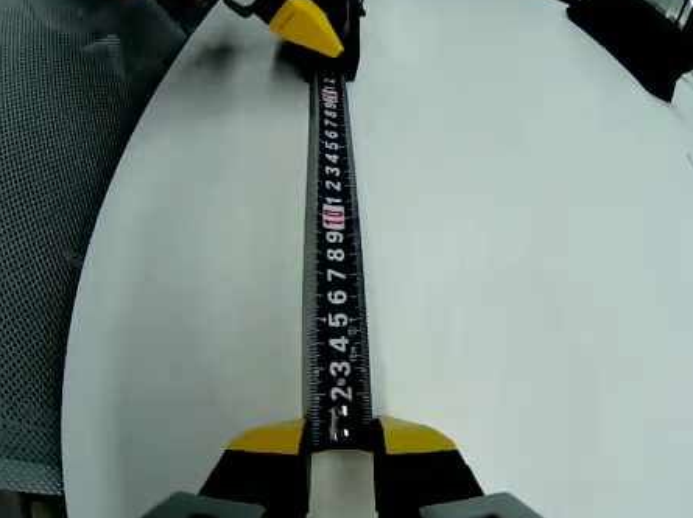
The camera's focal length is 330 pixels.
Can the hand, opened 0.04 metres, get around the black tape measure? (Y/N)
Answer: Y
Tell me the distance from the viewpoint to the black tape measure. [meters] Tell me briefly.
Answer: Estimated at 0.129 metres.
